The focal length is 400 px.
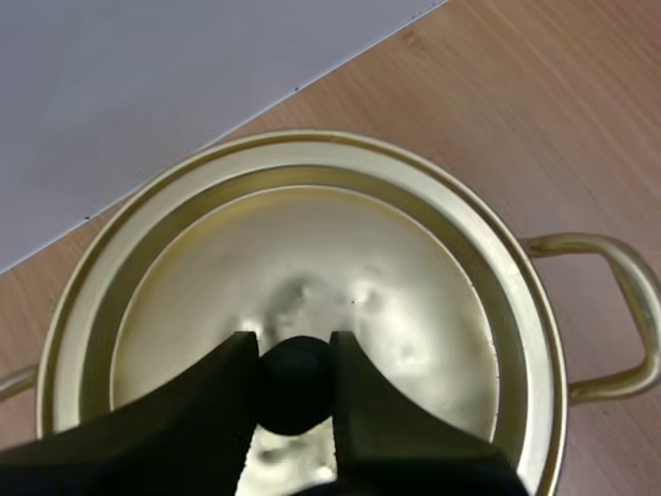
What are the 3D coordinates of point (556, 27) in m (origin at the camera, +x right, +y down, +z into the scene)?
(0.125, -0.126, 0.228)

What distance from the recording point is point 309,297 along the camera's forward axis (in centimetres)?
14.1

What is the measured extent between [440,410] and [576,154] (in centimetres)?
16.3

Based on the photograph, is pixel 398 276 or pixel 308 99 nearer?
pixel 398 276

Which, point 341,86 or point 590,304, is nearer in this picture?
point 590,304

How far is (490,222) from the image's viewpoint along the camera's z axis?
0.134 m

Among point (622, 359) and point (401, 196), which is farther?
point (622, 359)

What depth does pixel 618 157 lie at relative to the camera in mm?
213

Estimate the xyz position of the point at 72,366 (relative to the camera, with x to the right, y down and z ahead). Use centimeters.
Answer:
(-8.9, 4.0, 13.3)

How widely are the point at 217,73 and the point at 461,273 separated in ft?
0.497

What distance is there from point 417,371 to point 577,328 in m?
0.114

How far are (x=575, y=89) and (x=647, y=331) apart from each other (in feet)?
0.437

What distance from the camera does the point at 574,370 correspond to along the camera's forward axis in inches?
7.71

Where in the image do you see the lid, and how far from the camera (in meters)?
(310, 248), 0.141 meters

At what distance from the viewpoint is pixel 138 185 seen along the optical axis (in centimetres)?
22.2

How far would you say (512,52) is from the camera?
0.227 m

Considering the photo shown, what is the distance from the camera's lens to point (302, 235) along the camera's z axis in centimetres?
14.2

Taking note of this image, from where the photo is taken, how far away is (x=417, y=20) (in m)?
0.233
